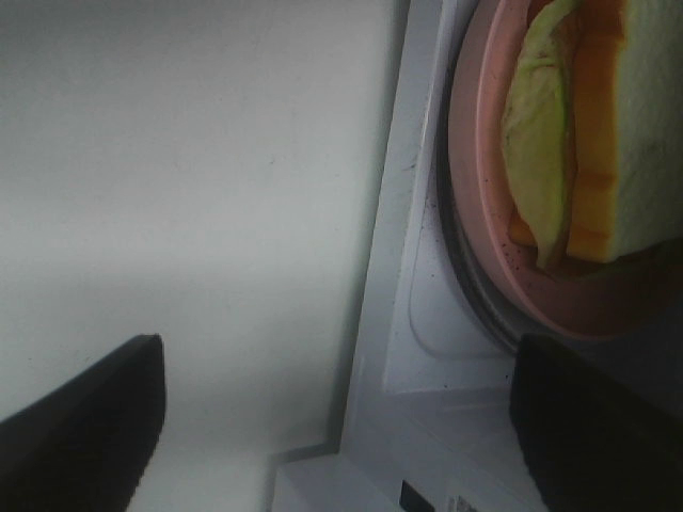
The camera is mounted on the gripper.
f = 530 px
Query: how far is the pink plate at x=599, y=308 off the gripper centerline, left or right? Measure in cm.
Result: Right: 13.7 centimetres
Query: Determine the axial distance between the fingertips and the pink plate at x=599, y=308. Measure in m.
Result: 0.144 metres
